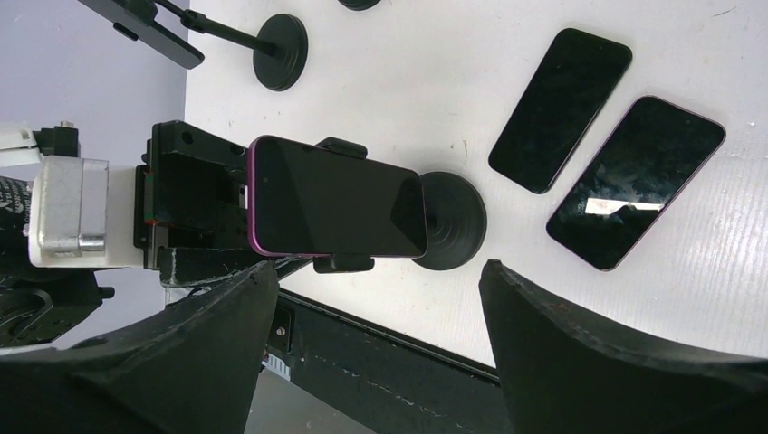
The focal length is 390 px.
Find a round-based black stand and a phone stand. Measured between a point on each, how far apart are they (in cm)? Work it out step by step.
Round-based black stand: pixel (455, 205), depth ≈ 42.7 cm
Phone stand: pixel (337, 262), depth ≈ 27.1 cm
Offset in the image plane ≈ 11.9 cm
Depth offset = 42.7 − 27.1 = 15.6 cm
Total distance = √(offset in the image plane² + depth offset²) = √(11.9² + 15.6²) = 19.6 cm
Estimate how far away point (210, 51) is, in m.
0.717
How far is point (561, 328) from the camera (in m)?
0.083
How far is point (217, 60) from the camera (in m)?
0.705
